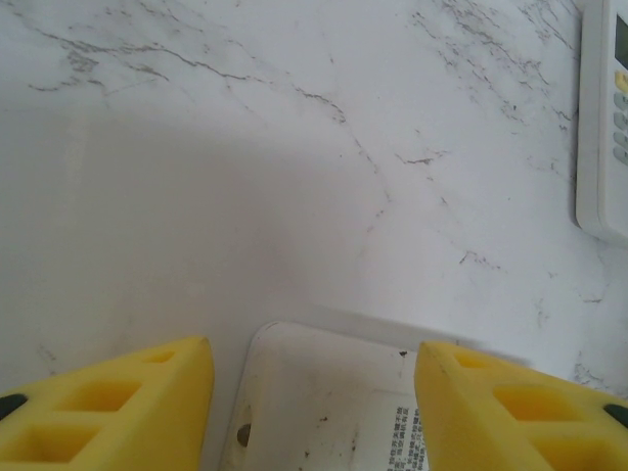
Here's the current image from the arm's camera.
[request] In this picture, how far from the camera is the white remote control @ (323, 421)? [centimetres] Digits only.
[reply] 11.1
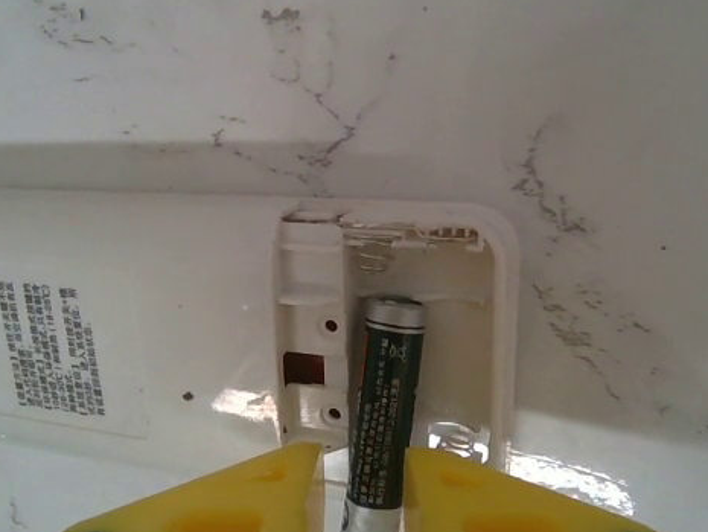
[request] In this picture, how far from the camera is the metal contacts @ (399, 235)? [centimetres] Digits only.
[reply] 9.2
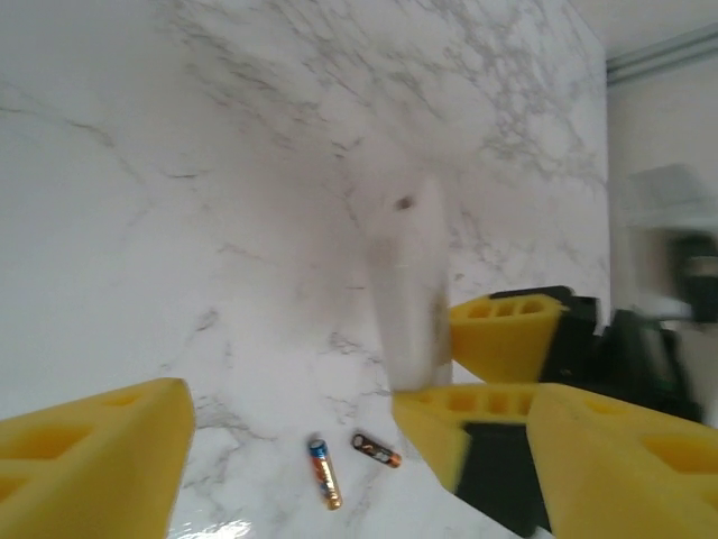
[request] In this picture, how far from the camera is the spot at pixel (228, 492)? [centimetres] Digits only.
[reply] 22.1
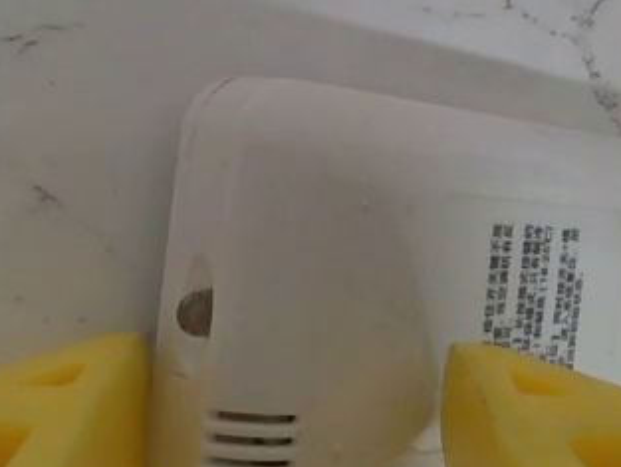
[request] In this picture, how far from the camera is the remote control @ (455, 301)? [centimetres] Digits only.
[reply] 9.8
